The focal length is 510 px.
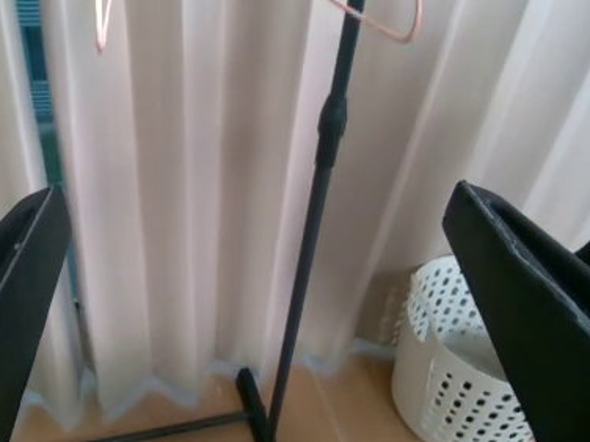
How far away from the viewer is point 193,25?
70.2 cm

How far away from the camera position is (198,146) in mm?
829

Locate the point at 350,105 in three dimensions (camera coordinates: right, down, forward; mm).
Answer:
(96, -205, 937)

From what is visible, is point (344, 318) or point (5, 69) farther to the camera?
point (344, 318)

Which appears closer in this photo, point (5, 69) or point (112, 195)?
point (5, 69)

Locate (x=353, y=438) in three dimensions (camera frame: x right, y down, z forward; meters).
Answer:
(0.132, 0.499, 1.211)

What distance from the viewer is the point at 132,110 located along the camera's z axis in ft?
2.608

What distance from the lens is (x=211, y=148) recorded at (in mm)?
877

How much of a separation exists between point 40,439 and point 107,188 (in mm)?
637

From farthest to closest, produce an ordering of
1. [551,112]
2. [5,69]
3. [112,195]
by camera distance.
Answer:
[551,112] → [112,195] → [5,69]

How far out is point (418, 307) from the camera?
111.5 cm

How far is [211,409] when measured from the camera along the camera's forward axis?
47.37 inches

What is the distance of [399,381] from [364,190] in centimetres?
49.1

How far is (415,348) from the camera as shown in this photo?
3.707 ft

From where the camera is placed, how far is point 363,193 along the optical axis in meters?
1.033

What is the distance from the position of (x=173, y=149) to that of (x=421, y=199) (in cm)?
55.9

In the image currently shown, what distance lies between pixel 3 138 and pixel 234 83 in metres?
0.367

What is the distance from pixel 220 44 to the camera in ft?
2.565

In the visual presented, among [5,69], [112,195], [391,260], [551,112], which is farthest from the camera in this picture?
[391,260]

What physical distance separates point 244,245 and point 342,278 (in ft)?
0.843

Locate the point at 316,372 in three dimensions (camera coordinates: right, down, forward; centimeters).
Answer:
(5.1, 38.8, 134.4)

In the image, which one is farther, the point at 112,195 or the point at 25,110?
the point at 112,195

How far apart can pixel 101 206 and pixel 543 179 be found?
0.903 m
